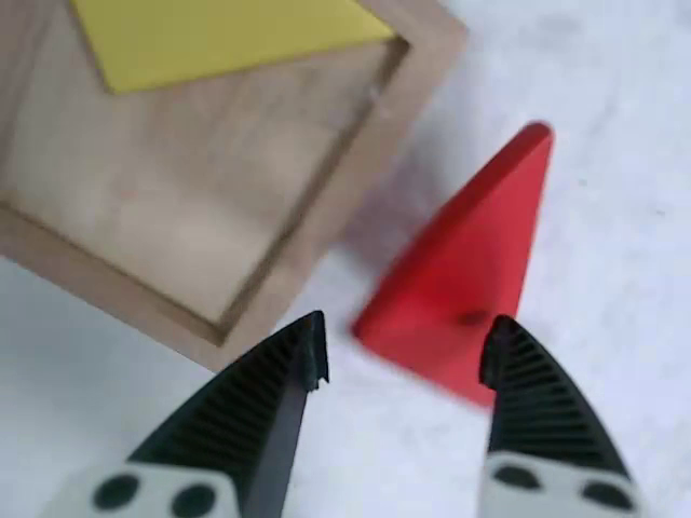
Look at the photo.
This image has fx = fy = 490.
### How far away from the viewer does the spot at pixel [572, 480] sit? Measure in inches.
2.9

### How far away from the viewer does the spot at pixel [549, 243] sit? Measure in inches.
6.2

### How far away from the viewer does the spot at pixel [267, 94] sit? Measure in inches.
5.3

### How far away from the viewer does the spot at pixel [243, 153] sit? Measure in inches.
5.6

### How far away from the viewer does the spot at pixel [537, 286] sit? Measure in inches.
6.4

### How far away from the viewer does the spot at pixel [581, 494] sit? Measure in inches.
2.8

